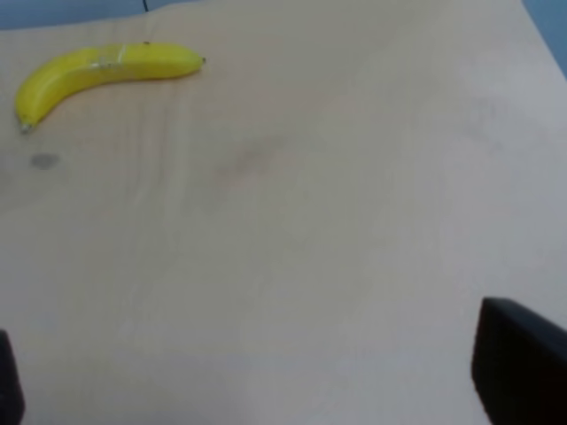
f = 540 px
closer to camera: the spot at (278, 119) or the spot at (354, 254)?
The spot at (354, 254).
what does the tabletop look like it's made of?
it looks like light-coloured wood.
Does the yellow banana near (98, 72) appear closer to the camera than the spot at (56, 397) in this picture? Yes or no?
No.
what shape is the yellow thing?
it's long and curved, with narrower ends.
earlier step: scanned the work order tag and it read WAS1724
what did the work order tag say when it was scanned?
it said WAS1724
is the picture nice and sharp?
no, it's a bit soft and blurry.
